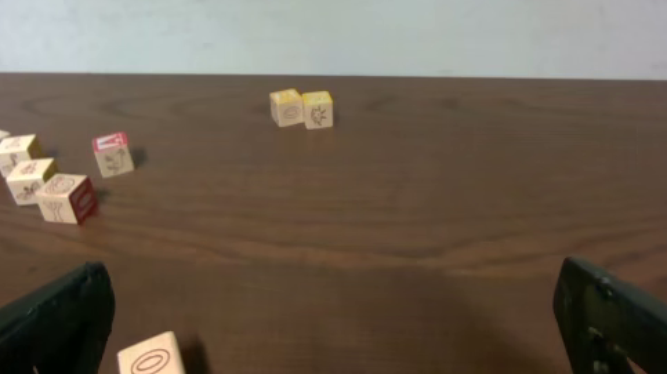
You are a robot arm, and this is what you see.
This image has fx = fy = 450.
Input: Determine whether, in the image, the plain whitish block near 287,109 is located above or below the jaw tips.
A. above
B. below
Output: A
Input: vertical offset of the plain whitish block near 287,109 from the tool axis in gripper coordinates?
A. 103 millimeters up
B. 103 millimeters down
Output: B
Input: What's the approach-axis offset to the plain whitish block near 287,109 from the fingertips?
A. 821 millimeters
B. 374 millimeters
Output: B
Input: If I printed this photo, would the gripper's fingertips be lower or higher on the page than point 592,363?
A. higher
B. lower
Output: A
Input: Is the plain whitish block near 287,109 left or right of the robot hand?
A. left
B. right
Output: A
